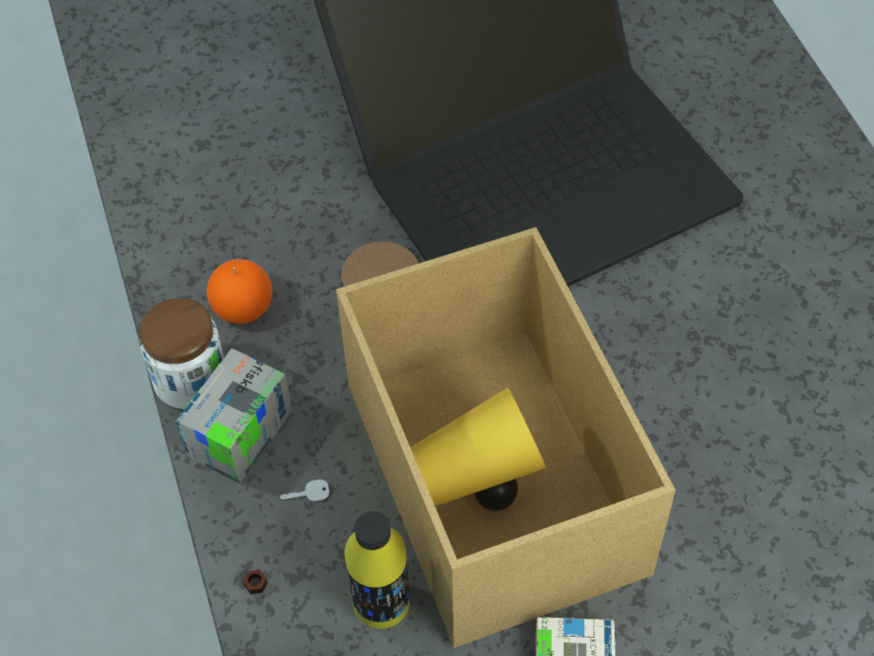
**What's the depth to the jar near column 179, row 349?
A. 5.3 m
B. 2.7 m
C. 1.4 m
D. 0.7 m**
C. 1.4 m

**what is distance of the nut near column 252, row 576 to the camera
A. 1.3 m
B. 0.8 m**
A. 1.3 m

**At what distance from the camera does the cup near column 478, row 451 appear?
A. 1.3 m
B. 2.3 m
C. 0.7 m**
A. 1.3 m

